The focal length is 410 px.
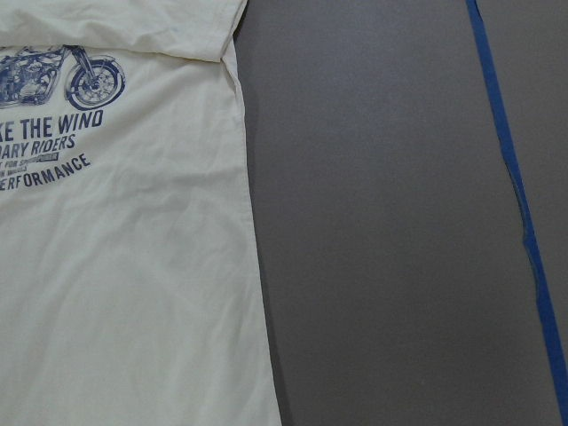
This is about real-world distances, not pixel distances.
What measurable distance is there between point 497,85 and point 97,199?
322 millimetres

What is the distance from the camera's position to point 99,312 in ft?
0.961

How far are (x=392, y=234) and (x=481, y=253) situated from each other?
6.2cm

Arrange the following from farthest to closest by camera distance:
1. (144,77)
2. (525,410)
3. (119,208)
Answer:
1. (144,77)
2. (119,208)
3. (525,410)

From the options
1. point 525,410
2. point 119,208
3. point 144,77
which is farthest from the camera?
point 144,77

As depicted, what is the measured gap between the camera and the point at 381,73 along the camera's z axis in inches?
12.94

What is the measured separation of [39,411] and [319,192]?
24.5 cm

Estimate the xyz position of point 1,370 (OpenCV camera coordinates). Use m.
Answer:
(-0.197, 0.110, 0.282)

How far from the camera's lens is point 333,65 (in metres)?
0.334

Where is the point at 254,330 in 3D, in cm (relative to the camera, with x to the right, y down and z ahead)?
(-2.1, 8.2, 28.3)

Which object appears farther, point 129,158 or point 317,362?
point 129,158

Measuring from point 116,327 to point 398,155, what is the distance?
0.786 feet

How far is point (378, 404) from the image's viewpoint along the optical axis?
266 mm

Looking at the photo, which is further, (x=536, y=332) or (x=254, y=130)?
(x=254, y=130)

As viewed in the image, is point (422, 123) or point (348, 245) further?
point (422, 123)

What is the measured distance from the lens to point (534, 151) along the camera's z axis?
302 millimetres

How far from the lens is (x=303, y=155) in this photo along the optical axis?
0.315 m

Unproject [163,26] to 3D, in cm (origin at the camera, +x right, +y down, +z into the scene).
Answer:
(-10.5, -16.0, 35.4)

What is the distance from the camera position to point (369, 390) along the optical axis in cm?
26.9

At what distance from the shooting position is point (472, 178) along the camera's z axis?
0.301 metres

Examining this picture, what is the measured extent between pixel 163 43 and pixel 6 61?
139mm

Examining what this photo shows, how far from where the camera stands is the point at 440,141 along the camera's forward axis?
0.310 meters

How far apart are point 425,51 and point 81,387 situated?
0.359 meters
